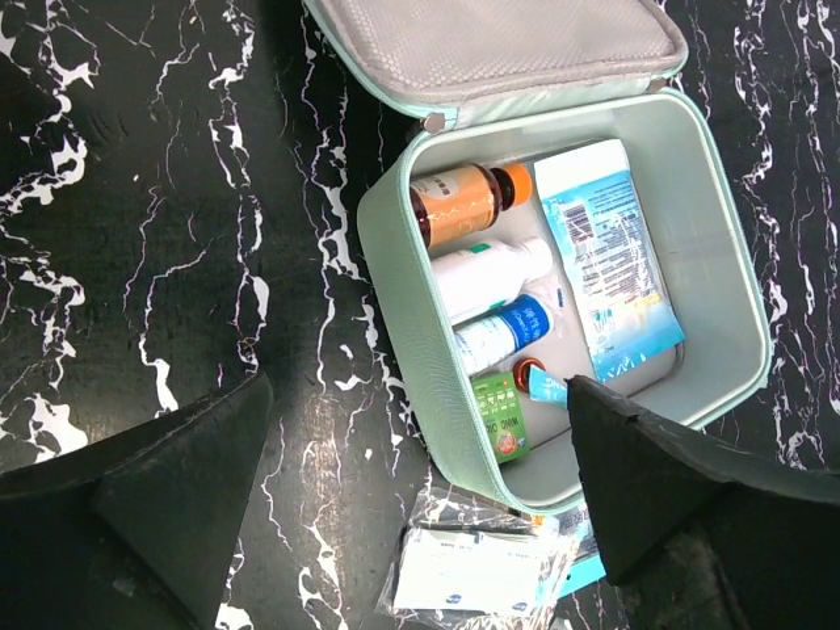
Operator: How far is the orange cap located at 523,184 from me, looking through this camera? No need to be exact. Use a full sentence.
Robot: In camera coordinates, the orange cap located at 523,184 has a depth of 0.35 m.
Operator: Project the fingertip-to-white bottle located at 479,278 vector onto the approach axis: how long is it? No need to be exact. Use a full sentence.
Robot: Counting only the direction the gripper points, the white bottle located at 479,278 is ahead of the jaw tips by 0.15 m.
Operator: Please report the left/right offset of the white bottle located at 479,278 from the gripper. No need to be exact. Use a full sentence.
Robot: I need to move sideways to line up with the white bottle located at 479,278, and the move is 0.04 m to the right.
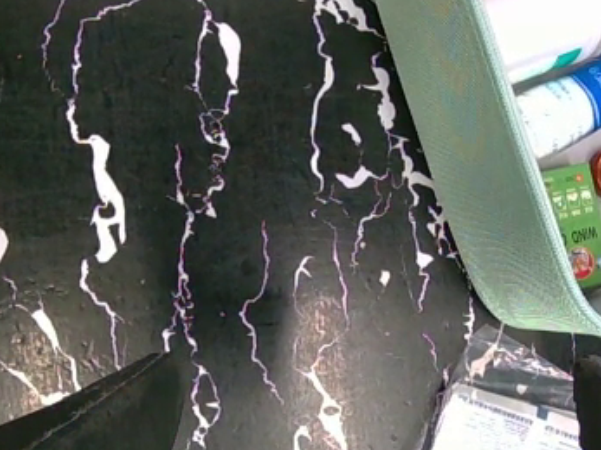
Operator: How far is the white bottle located at 549,14 from me, looking through this camera? No need to be exact. Use a full sentence.
Robot: In camera coordinates, the white bottle located at 549,14 has a depth of 0.29 m.
Operator: Please report the left/right offset of the white bottle located at 549,14 from the gripper. No need to be exact. Use a full sentence.
Robot: I need to move sideways to line up with the white bottle located at 549,14, and the move is 0.07 m to the right.
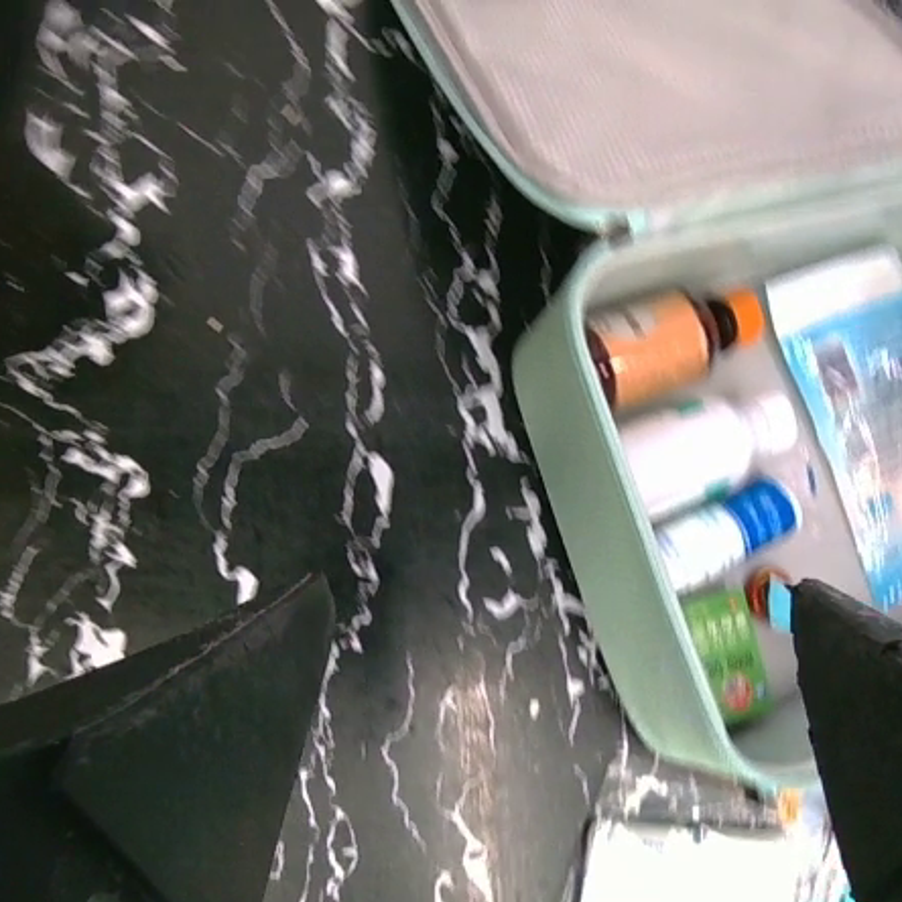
Operator: How far is the orange cap located at 750,313 from me, looking through this camera? No need to be exact. Use a full sentence.
Robot: In camera coordinates, the orange cap located at 750,313 has a depth of 0.38 m.
Operator: Please report the left/right offset of the orange cap located at 750,313 from the gripper. No need to be exact. Use a full sentence.
Robot: I need to move sideways to line up with the orange cap located at 750,313, and the move is 0.09 m to the right.
